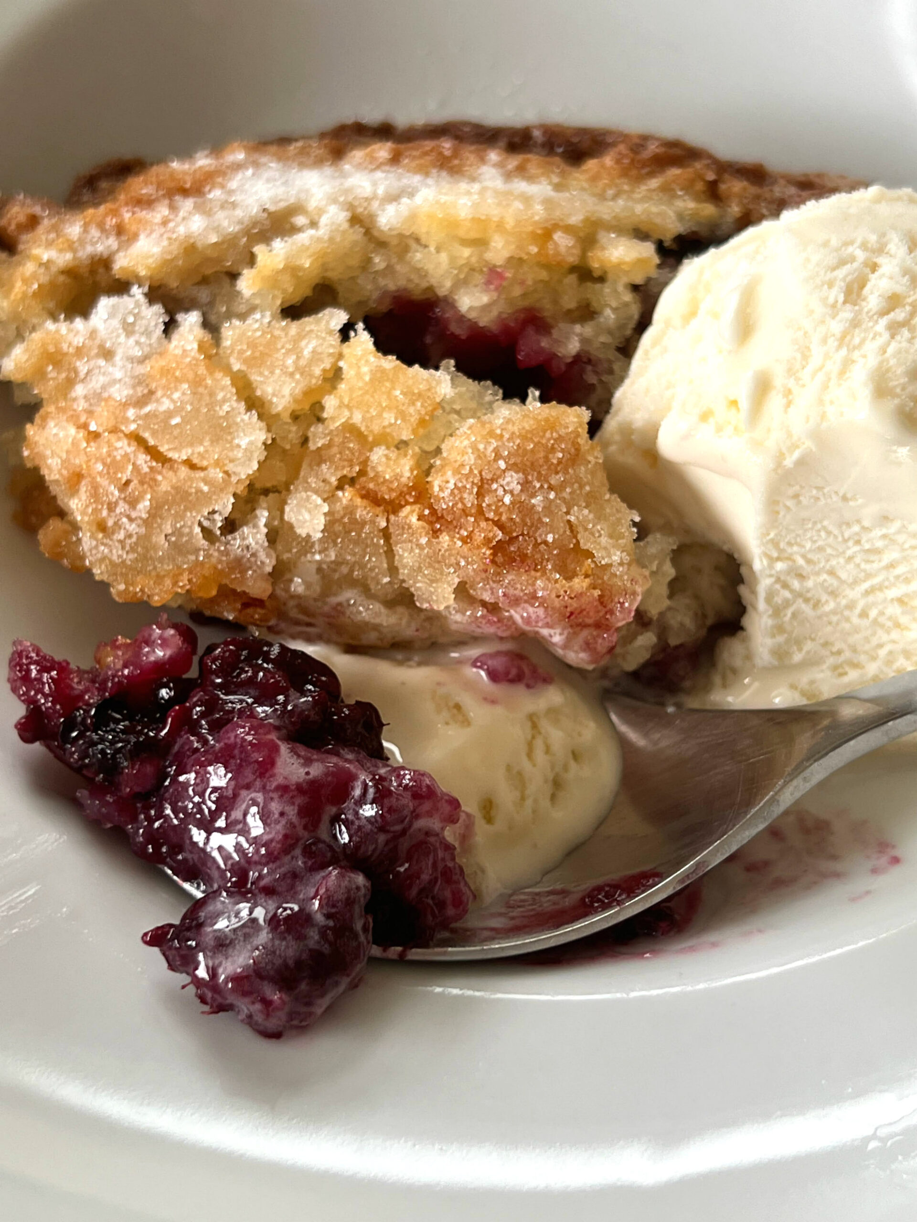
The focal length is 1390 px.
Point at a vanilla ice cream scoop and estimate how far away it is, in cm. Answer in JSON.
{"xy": [496, 751], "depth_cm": 14.1}
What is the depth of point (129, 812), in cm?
12.9
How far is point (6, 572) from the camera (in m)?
0.15
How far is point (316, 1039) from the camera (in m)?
0.12
